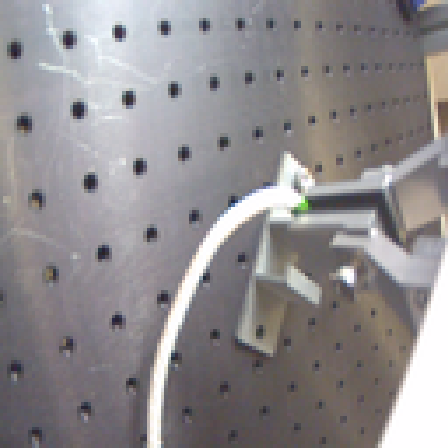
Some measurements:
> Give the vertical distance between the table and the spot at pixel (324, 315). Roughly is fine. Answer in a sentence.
Its height is 0 centimeters.
